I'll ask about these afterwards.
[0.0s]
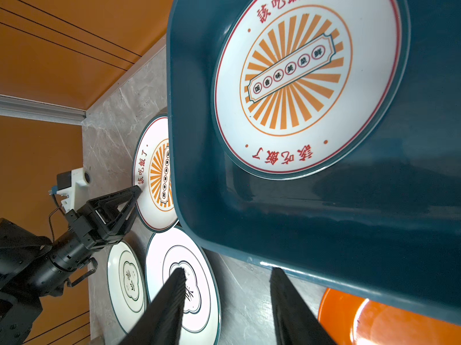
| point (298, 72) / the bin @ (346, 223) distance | 13.0cm |
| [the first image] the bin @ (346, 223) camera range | 16.0cm |
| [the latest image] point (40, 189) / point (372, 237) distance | 79.5cm |
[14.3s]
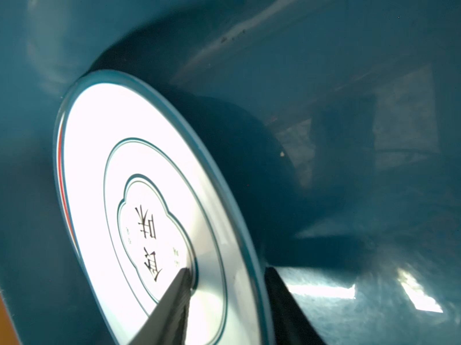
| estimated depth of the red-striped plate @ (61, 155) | 15.8cm |
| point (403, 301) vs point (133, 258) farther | point (133, 258) |
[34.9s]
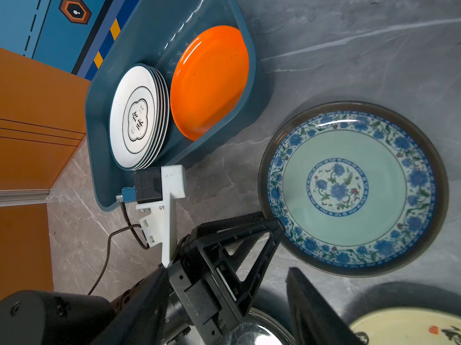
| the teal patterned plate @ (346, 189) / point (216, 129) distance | 14.1cm |
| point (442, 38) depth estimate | 15.9cm |
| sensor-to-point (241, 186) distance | 26.3cm |
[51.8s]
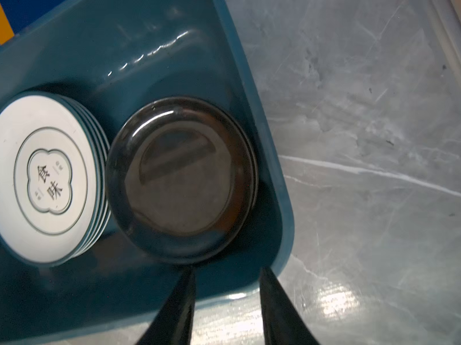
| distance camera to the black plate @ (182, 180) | 19.9cm |
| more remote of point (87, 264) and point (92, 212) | point (87, 264) |
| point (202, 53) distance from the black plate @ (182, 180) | 12.5cm |
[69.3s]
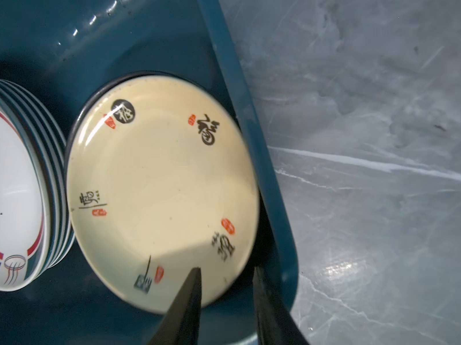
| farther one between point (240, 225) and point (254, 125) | point (240, 225) |
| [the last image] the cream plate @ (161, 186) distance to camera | 14.4cm |
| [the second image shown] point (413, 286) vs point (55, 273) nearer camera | point (413, 286) |
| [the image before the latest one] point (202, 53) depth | 19.8cm |
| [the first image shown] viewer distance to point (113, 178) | 48.0cm |
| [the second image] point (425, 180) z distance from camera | 6.7cm |
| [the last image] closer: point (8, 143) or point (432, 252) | point (432, 252) |
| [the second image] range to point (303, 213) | 9.1cm |
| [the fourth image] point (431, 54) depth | 16.8cm |
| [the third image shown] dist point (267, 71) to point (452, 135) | 18.1cm |
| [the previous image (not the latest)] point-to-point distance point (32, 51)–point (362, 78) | 30.8cm |
